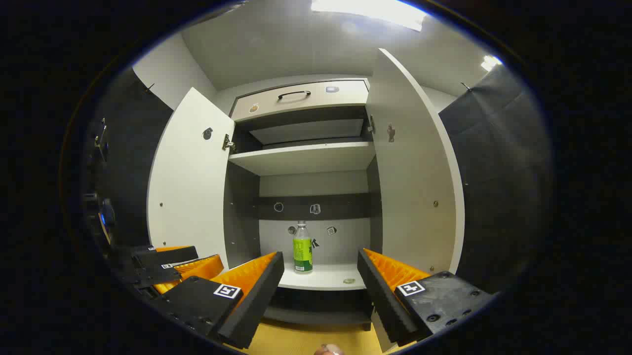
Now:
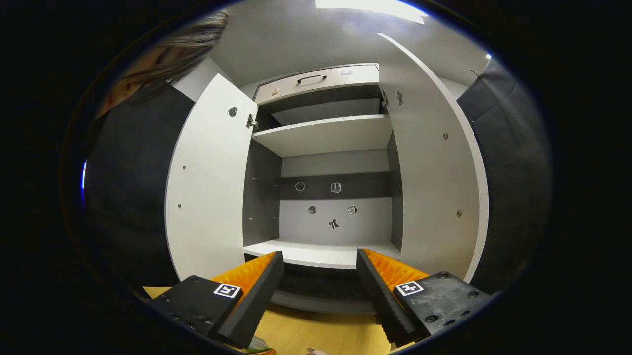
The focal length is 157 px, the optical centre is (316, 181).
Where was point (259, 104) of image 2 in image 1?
[237, 121]
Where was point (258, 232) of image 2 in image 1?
[241, 255]
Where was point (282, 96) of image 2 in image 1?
[262, 114]
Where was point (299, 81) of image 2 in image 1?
[280, 96]
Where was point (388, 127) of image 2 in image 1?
[371, 152]
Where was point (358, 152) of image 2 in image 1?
[338, 172]
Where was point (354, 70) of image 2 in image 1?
[340, 86]
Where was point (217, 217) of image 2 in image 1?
[200, 249]
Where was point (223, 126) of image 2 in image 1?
[198, 150]
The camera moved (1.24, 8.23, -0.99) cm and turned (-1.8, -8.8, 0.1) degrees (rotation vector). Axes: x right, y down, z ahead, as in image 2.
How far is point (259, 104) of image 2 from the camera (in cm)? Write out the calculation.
In image 1: (237, 121)
Lens distortion: too large to triangulate
Depth by eye ~ 53.5 cm
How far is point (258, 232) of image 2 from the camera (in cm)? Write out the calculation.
In image 1: (241, 255)
Lens distortion: too large to triangulate
Depth by eye ~ 54.8 cm
